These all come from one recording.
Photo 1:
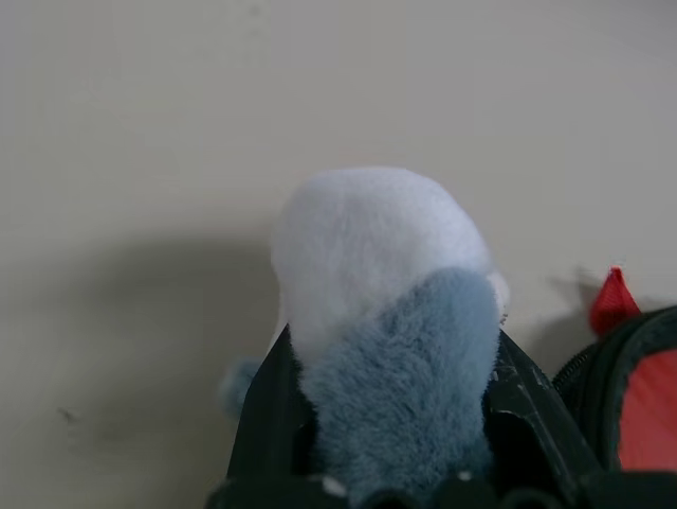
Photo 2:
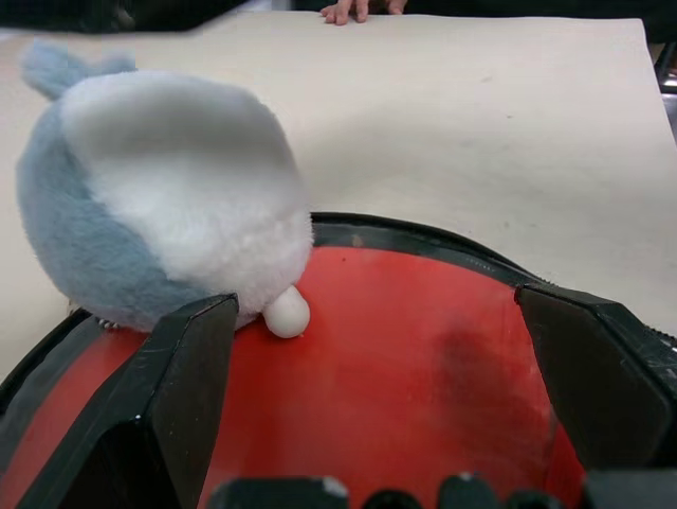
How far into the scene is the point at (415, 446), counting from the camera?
About 0.102 meters.
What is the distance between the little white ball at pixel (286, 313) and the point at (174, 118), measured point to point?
About 0.062 meters.
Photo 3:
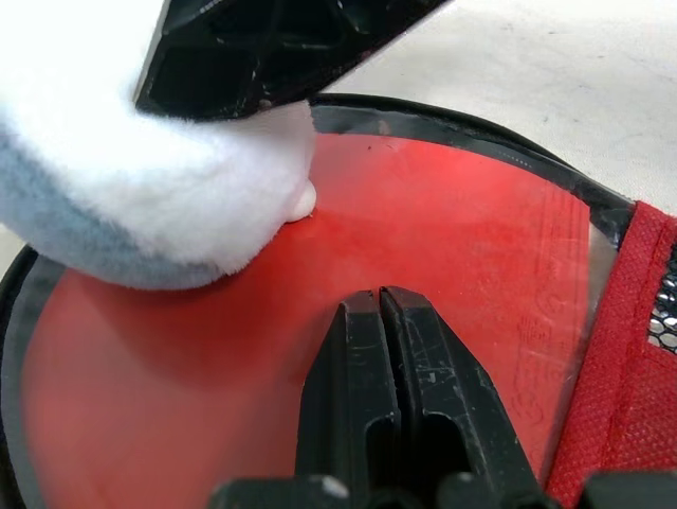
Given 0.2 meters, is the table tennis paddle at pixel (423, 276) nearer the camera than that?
Yes.
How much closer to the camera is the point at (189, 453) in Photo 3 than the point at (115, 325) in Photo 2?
0.036 meters.
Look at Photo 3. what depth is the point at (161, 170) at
About 0.072 meters.
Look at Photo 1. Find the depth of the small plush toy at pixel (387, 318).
About 0.064 meters.
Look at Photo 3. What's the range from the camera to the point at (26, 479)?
About 0.082 meters.
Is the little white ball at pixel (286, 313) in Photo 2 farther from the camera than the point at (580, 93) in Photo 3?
No.
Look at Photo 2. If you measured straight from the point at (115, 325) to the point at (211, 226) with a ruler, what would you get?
About 0.044 meters.
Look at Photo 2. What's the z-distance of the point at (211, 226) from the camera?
About 0.108 meters.
